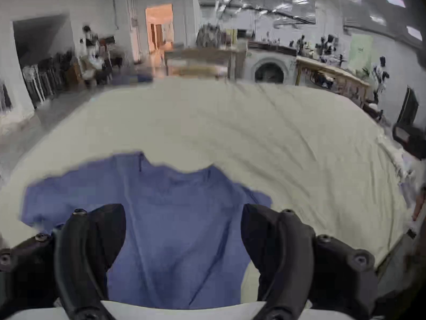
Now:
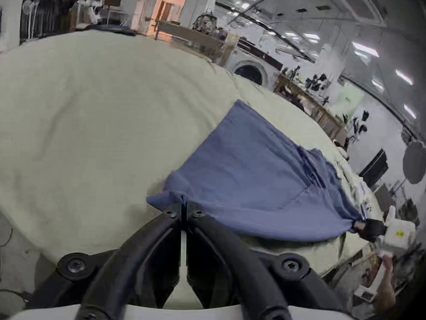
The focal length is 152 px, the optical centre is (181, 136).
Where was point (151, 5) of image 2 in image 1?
[143, 31]
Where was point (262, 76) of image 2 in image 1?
[281, 68]
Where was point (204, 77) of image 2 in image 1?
[248, 115]
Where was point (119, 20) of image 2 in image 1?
[121, 56]
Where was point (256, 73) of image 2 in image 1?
[274, 67]
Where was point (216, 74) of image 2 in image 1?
[252, 100]
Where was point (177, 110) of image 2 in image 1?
[253, 188]
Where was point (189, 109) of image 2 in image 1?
[261, 179]
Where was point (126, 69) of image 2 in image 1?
[178, 148]
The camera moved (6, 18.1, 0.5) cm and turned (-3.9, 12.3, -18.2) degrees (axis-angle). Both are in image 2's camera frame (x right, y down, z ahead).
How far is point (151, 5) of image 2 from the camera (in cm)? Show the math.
In image 1: (143, 31)
Lens distortion: too large to triangulate
Depth ≈ 459.6 cm
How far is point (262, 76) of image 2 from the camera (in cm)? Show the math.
In image 1: (281, 68)
Lens distortion: too large to triangulate
Depth ≈ 144.6 cm
